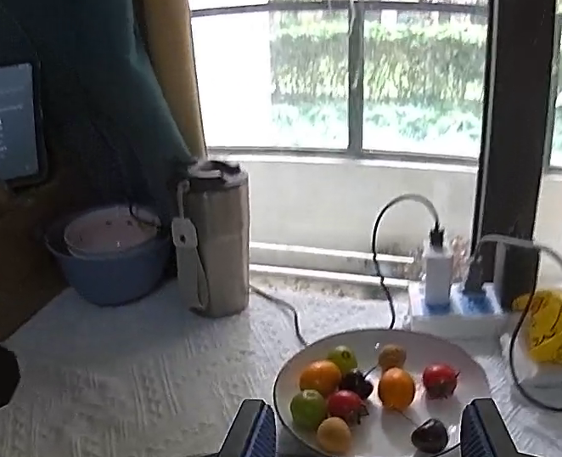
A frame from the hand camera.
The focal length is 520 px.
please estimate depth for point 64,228 Around 616 millimeters.
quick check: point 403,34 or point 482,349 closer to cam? Point 482,349.
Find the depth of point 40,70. Around 641 millimeters.
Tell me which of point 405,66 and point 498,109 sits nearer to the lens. Point 498,109.
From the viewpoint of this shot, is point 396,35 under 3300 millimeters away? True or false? True.
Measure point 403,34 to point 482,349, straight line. Around 1347 millimeters.
